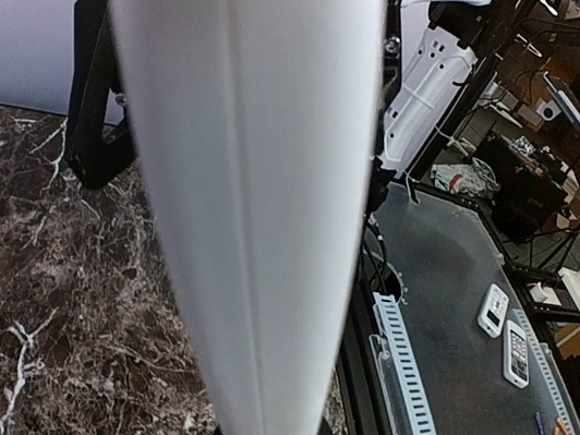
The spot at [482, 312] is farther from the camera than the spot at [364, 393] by 176 millimeters.
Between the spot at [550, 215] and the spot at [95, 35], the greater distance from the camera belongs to the spot at [550, 215].
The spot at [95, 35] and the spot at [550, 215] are 4193 millimeters apart.
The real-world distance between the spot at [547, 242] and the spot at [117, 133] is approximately 4084 millimeters.
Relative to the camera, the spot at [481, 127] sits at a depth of 3863 millimeters.
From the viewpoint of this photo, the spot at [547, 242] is 3183 millimeters away.
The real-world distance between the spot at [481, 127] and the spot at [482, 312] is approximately 3979 millimeters.
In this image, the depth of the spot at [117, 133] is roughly 110 millimeters.
